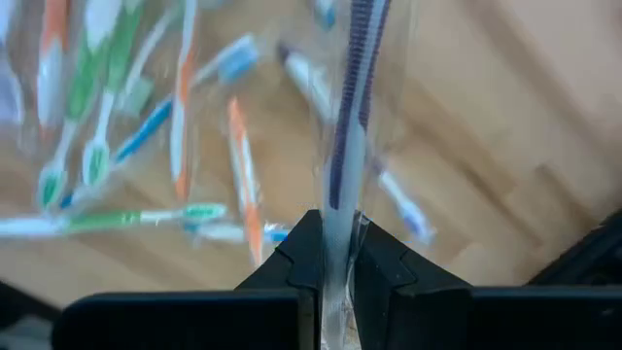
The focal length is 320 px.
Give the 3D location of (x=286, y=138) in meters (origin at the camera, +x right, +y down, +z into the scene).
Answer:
(-0.017, -0.024, 0.232)

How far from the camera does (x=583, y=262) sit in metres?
0.282

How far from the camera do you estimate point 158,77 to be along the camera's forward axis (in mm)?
202

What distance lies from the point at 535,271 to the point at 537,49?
202 millimetres

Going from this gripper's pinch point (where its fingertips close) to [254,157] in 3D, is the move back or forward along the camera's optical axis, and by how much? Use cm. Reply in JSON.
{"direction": "forward", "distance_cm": 12.5}

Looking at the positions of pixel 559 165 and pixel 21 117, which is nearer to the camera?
pixel 21 117

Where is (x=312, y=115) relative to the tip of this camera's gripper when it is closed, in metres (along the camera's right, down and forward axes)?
(-0.008, -0.059, 0.118)

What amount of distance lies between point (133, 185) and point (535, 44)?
0.310 meters

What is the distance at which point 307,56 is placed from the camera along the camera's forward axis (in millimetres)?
213

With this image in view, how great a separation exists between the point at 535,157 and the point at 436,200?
0.086 m

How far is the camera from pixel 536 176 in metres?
0.260

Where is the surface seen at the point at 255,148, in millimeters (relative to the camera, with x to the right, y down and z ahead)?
(-39, -17, 232)

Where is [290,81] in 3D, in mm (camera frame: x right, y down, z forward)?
(-13, -62, 217)

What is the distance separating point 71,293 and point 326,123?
0.258 meters

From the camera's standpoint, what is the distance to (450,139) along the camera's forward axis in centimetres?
24.3

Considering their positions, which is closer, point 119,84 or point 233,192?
point 119,84

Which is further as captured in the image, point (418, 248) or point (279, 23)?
point (418, 248)

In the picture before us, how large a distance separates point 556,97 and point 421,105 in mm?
106

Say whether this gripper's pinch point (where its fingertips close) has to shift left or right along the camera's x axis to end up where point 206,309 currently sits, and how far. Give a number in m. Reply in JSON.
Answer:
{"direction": "left", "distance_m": 0.022}

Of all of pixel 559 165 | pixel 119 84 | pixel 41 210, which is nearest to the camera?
pixel 119 84

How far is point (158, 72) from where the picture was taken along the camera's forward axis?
201mm

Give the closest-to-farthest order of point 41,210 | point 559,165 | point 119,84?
point 119,84
point 41,210
point 559,165

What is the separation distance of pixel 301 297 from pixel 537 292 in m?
0.028

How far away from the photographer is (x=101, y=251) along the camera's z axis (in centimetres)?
25.3

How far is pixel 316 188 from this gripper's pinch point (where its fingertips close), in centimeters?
13.9

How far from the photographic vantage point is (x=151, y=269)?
10.34 inches

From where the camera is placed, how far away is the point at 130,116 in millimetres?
211
